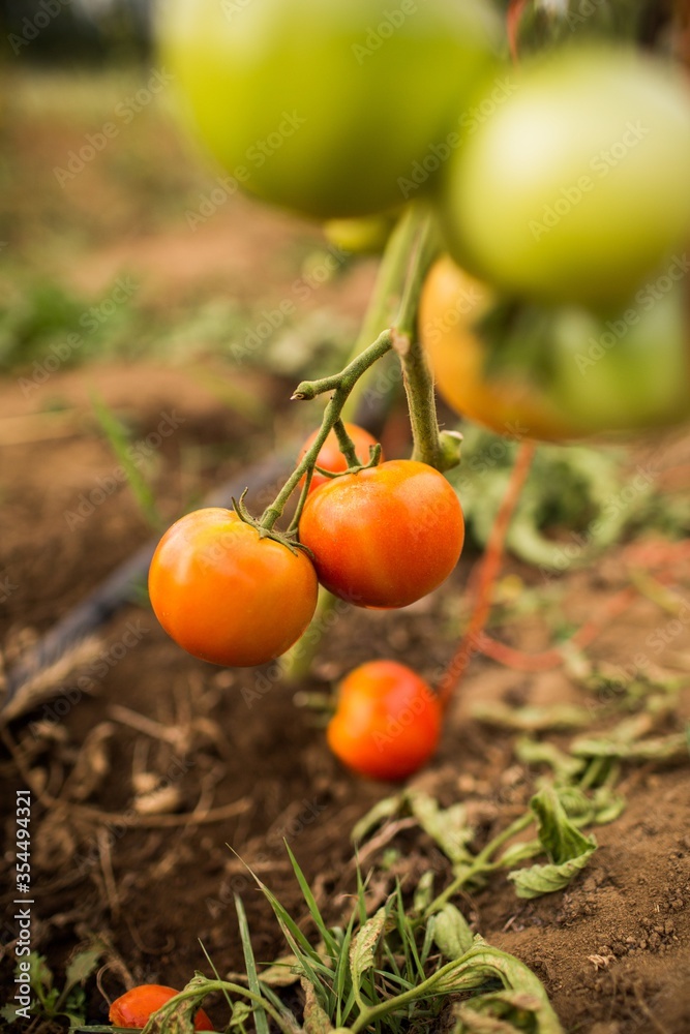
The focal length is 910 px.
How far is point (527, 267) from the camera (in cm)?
21.5
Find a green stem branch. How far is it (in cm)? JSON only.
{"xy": [326, 424], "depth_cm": 35.1}
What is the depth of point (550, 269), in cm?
21.3
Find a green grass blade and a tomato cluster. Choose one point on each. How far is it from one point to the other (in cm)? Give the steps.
Green grass blade: at (127, 461), depth ≈ 57.4 cm
Tomato cluster: at (279, 579), depth ≈ 33.4 cm
Offset in the image plane ≈ 12.7 cm
Depth offset = 57.4 − 33.4 = 24.0 cm
Straight-line distance = √(offset in the image plane² + depth offset²) = √(12.7² + 24.0²) = 27.2 cm
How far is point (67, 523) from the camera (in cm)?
78.7
